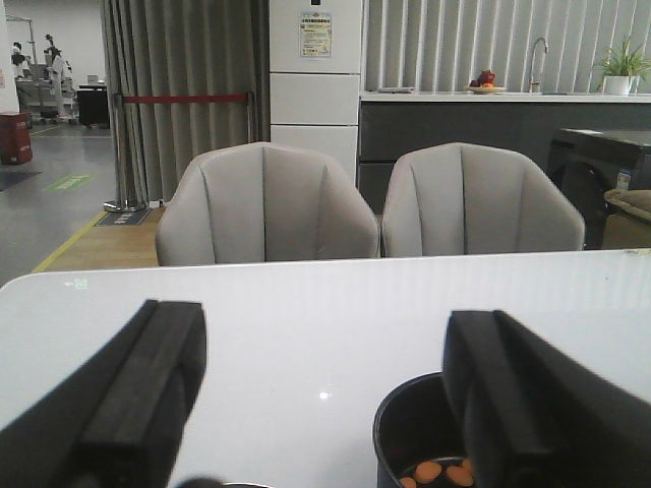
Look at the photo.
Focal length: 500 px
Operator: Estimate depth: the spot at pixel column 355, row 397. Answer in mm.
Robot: 537
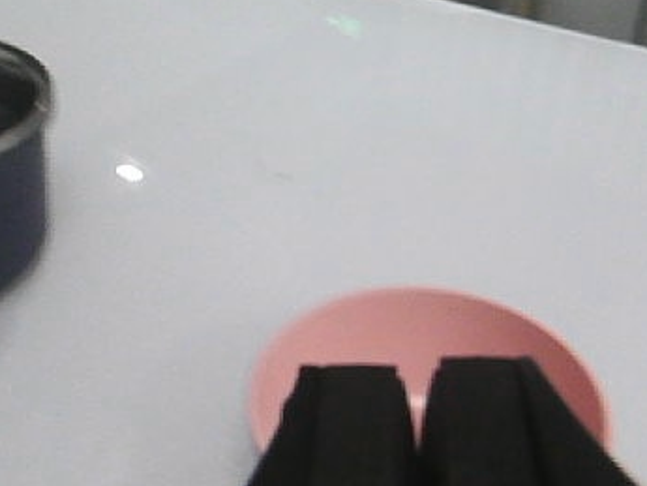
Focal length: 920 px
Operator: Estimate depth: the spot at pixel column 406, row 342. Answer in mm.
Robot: 408
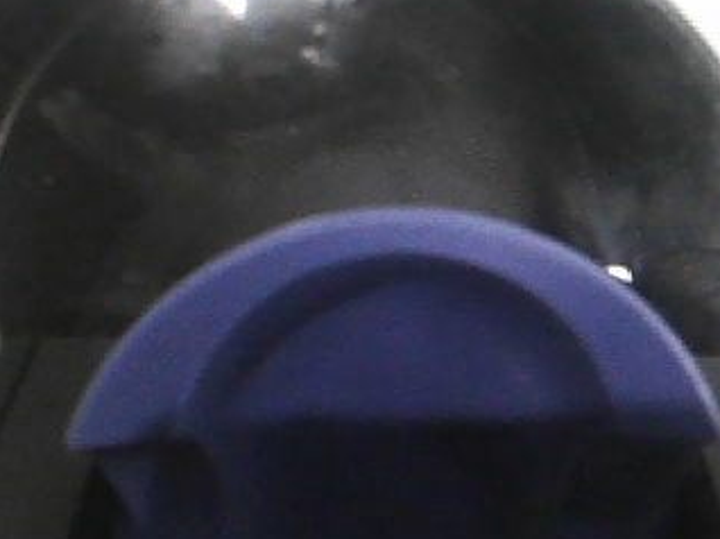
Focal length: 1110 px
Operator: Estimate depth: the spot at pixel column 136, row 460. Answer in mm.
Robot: 95
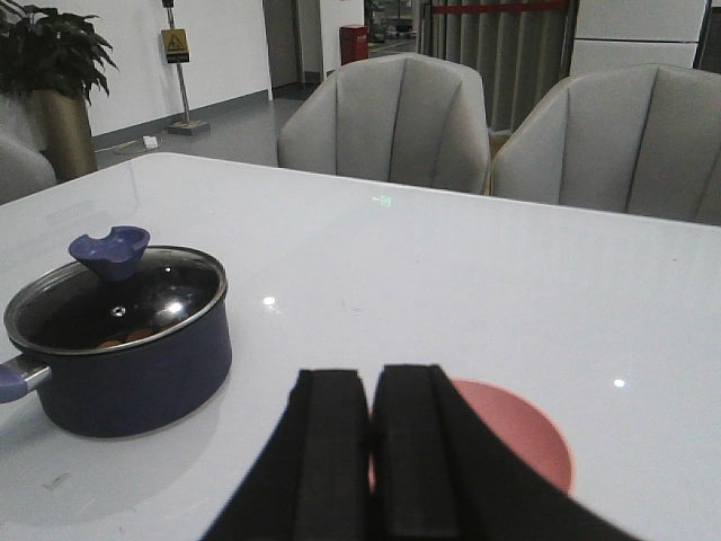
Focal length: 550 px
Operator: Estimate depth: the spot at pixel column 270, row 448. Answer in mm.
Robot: 91
